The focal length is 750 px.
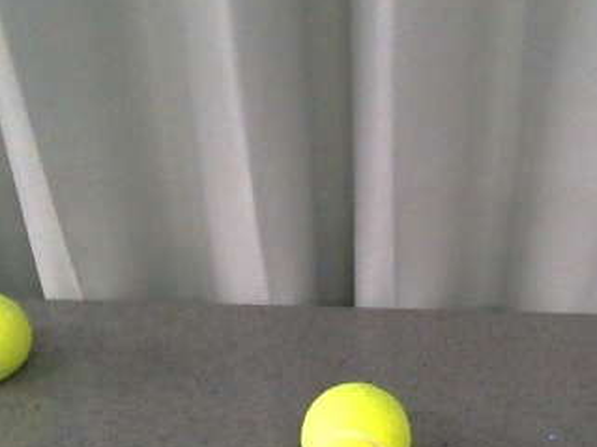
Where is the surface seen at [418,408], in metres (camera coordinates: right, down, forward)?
(0.087, 0.135, 0.527)

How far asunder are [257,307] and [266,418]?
0.521ft

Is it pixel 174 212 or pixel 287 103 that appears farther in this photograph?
pixel 174 212

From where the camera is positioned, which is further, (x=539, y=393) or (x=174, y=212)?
(x=174, y=212)

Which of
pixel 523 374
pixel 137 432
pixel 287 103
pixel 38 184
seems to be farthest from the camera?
pixel 38 184

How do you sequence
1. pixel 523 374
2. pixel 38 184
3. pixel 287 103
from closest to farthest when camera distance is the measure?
pixel 523 374 < pixel 287 103 < pixel 38 184

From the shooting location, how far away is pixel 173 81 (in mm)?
616

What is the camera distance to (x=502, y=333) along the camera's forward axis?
2.010ft

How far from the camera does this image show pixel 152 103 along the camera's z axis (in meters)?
0.637

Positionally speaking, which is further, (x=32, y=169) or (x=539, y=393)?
(x=32, y=169)

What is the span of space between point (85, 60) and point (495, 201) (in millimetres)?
347

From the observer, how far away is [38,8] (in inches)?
22.96

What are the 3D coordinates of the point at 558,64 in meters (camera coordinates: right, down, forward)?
(0.196, -0.120, 0.561)

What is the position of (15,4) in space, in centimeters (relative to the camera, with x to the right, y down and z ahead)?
(-19.8, -15.3, 57.6)

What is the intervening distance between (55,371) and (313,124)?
284 millimetres

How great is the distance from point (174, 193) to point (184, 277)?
0.281ft

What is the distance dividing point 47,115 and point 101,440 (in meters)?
0.258

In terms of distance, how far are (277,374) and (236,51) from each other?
0.242m

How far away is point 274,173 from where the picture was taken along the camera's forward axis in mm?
619

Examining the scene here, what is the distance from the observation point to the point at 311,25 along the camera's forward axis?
590 millimetres

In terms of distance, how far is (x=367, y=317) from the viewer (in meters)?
0.649

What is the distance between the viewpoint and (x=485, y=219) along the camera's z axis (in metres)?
0.642

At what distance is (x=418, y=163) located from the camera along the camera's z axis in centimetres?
59.5
